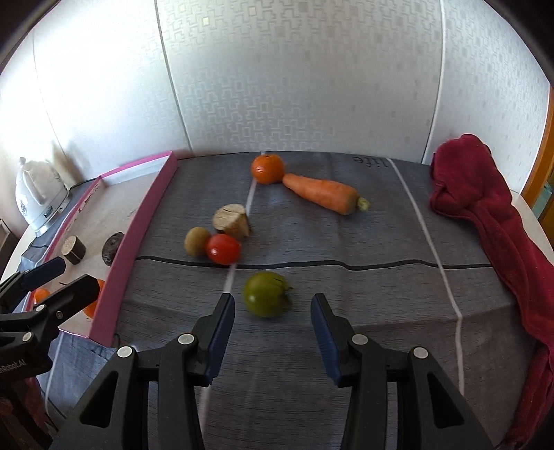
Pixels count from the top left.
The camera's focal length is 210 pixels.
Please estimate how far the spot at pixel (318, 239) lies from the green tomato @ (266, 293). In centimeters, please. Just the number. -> 8
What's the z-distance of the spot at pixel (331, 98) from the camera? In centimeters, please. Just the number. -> 23
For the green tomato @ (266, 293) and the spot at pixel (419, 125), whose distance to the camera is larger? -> spot at pixel (419, 125)
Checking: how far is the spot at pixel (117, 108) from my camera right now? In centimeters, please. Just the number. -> 25
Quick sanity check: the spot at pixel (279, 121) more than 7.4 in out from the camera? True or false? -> True
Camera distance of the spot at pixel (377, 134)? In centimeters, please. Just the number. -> 26
